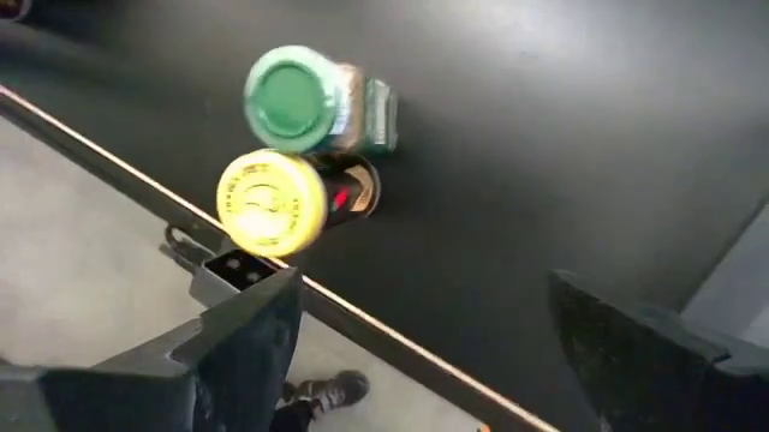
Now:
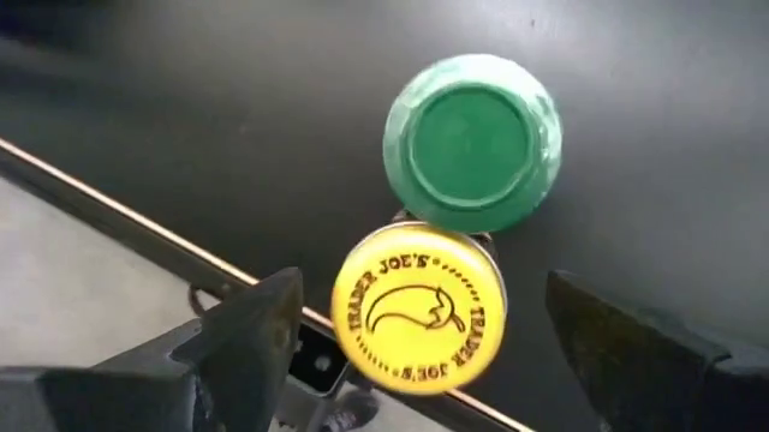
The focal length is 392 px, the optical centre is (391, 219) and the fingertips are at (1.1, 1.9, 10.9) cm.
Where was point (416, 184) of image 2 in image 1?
[264, 125]
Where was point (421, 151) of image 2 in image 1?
[265, 105]
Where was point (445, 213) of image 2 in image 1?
[280, 141]
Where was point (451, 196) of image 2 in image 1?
[281, 130]
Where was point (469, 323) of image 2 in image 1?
[290, 205]
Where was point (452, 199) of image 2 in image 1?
[282, 132]
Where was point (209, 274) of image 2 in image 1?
[182, 215]
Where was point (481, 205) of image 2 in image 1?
[296, 134]
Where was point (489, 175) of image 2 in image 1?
[299, 116]
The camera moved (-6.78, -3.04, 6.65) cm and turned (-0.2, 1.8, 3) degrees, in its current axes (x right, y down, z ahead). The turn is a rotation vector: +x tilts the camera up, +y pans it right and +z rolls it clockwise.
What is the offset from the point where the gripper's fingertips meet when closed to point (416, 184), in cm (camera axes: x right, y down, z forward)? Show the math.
Same point in image 1: (264, 125)
Lens distortion: small
With the camera's turn undone = (264, 125) rotated by (0.2, -1.8, -3) degrees = (245, 130)
Shift in x = 245 - 416 = -171 px
Pixels from centre = 245 - 391 = -146 px
Depth = (focal length * move right - pixels from centre * move ahead) / shift = (392 * (-6.78) - (-146) * 6.65) / (-171) = (-2657.76 - (-970.9)) / (-171) = -1686.86 / (-171) = 9.9 cm
Right of the camera = (x - centre x) * depth / focal length = (416 - 391) * 9.9 / 392 = 0.6 cm
Down from the camera = (y - centre y) * depth / focal length = (184 - 219) * 9.9 / 392 = -0.9 cm
From the fingertips = (right, down, depth) - fingertips = (0.6, -0.9, 9.9) - (1.1, 1.9, 10.9) = (-0.5, -2.8, -1.0) cm
Would closing now pinch that exact spot? no
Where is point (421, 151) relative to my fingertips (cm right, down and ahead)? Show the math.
Same point in image 1: (265, 105)
Lens distortion: small
With the camera's turn undone = (265, 105) rotated by (0.2, -1.8, -3) degrees = (245, 109)
Shift in x = 245 - 421 = -176 px
Pixels from centre = 245 - 391 = -146 px
Depth = (focal length * move right - pixels from centre * move ahead) / shift = (392 * (-6.78) - (-146) * 6.65) / (-176) = (-2657.76 - (-970.9)) / (-176) = -1686.86 / (-176) = 9.6 cm
Right of the camera = (x - centre x) * depth / focal length = (421 - 391) * 9.6 / 392 = 0.7 cm
Down from the camera = (y - centre y) * depth / focal length = (151 - 219) * 9.6 / 392 = -1.7 cm
From the fingertips = (right, down, depth) - fingertips = (0.7, -1.7, 9.6) - (1.1, 1.9, 10.9) = (-0.4, -3.6, -1.3) cm
Would closing now pinch that exact spot? no
